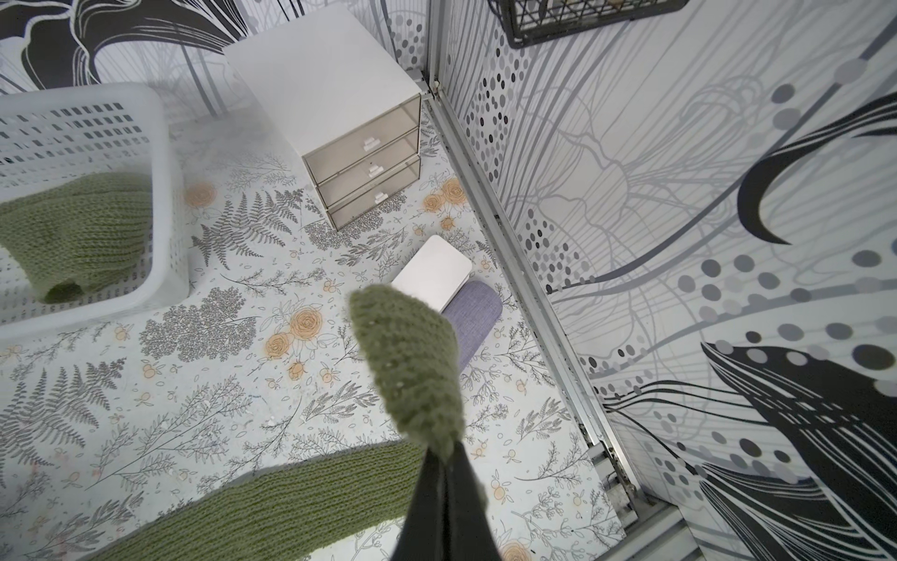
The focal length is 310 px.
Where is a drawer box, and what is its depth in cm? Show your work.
Position in the image: (334, 156)
Edges: (309, 170), (420, 111)
Apparent size = sqrt((420 - 309)^2 + (170 - 111)^2) = 126 px
Real size: about 14.7 cm
Depth = focal length * real size / apparent size = 310 * 14.7 / 126 = 36.2 cm
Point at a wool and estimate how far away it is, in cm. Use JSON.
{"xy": [73, 230], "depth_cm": 33.5}
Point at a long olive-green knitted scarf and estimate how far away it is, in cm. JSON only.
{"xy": [272, 517], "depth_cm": 33.8}
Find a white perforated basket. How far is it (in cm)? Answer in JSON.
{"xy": [73, 133], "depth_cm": 38.8}
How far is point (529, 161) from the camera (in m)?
0.441
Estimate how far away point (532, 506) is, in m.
0.366
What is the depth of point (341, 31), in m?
0.376
